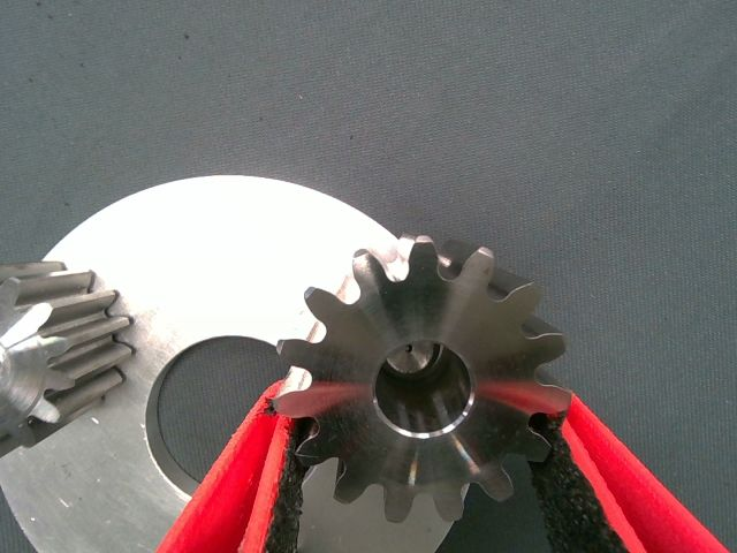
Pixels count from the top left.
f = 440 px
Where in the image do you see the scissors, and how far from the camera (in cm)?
No scissors in view, so I can't say.
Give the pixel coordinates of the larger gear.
(424, 380)
